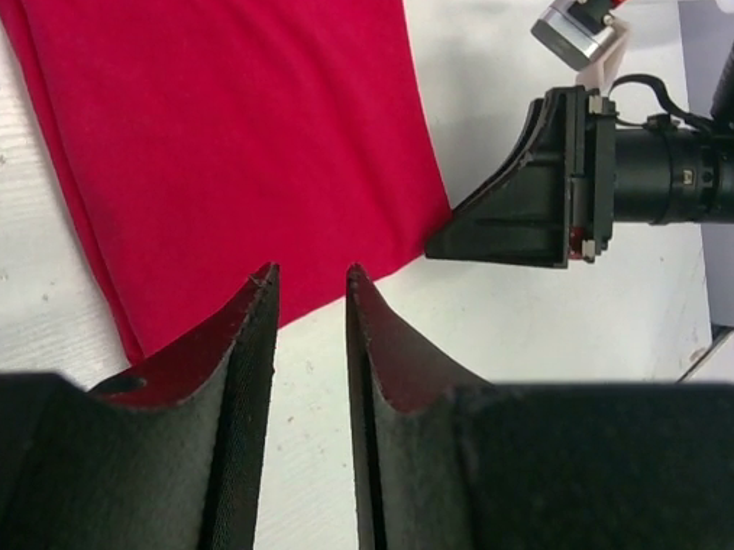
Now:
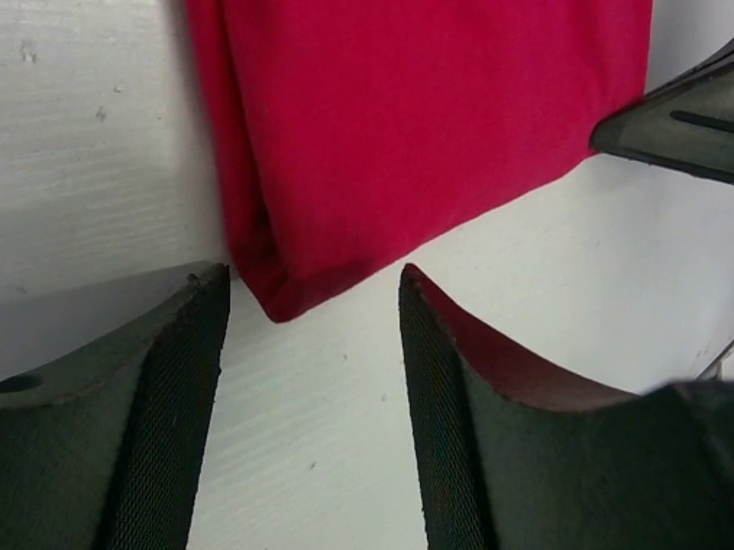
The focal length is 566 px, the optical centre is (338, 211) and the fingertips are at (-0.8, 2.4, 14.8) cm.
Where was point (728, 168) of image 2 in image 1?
[529, 253]
